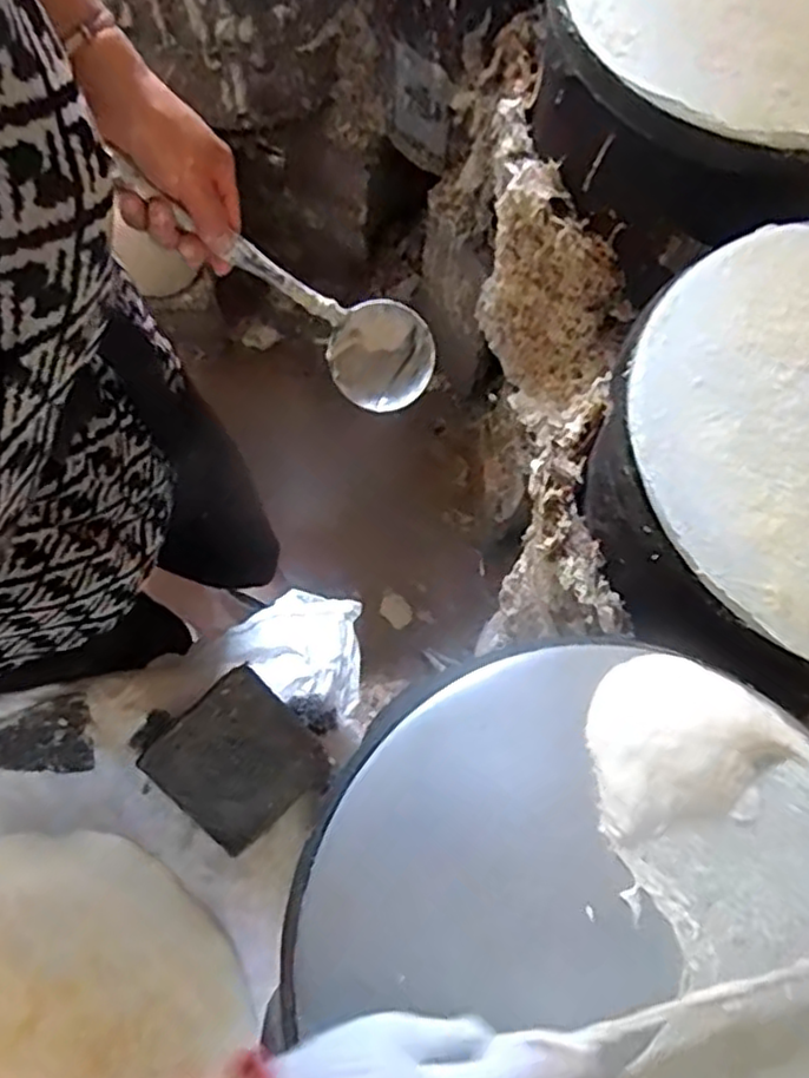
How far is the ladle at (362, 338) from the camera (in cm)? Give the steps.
Edge pixels: (115, 151), (393, 413)
Real span ≈ 30.9 cm
Span in pixels = sqrt((393 - 115)^2 + (413 - 151)^2) = 382 px
Focal length ≈ 780 px
Depth = focal length * real span / span in pixels = 780 * 30.9 / 382 = 63.1 cm
